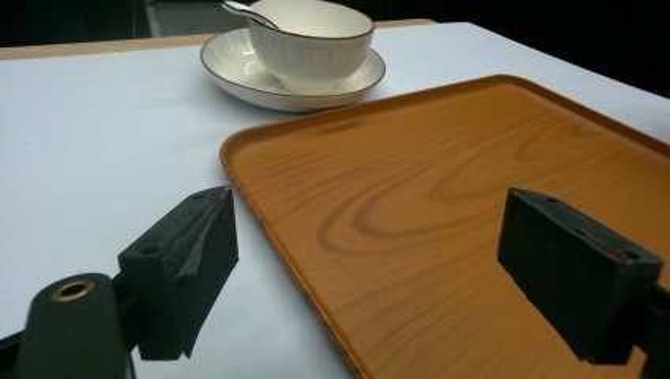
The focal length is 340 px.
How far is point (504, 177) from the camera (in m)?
0.274
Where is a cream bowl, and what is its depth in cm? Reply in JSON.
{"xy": [313, 51], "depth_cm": 27.7}
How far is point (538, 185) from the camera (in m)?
0.271
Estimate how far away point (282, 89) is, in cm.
33.6
